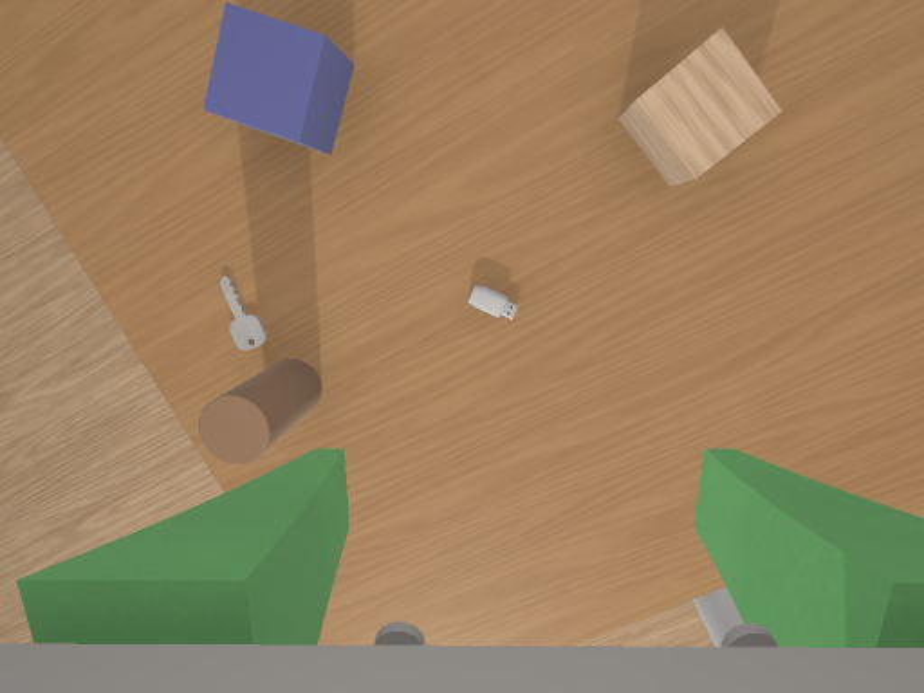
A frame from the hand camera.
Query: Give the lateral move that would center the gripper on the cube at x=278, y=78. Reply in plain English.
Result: 9.4 cm to the left.
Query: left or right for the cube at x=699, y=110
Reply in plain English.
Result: Right, no doubt.
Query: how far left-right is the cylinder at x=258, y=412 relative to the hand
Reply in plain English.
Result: Maybe 10.3 cm to the left.
